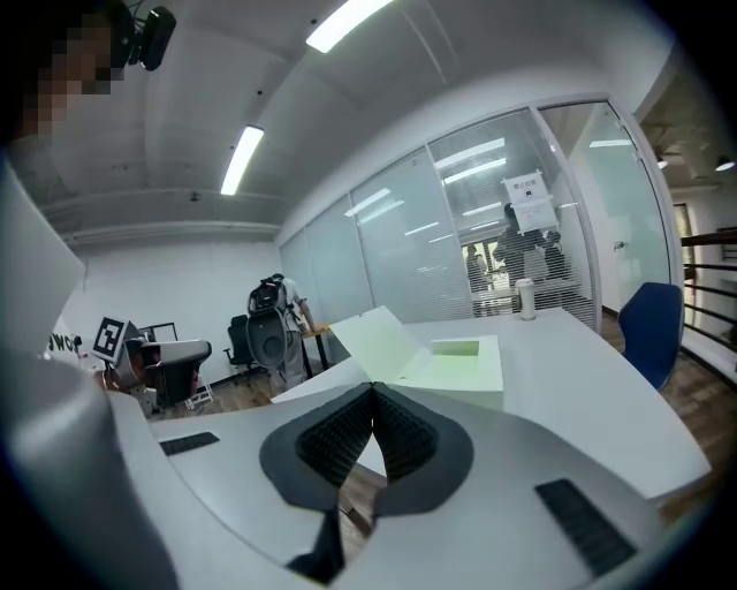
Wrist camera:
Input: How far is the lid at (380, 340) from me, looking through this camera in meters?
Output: approx. 0.58 metres
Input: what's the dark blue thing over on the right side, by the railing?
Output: it's a chair.
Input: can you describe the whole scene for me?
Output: it's an indoor office or lab space with white tables, a glass partition and a wood-look floor, seen from just behind a black two-finger gripper. an open pale green box sits on the table ahead with a white can further back. someone wearing a backpack-like rig is standing in the background on the left.
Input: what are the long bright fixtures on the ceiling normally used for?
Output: they're used to light up the room.
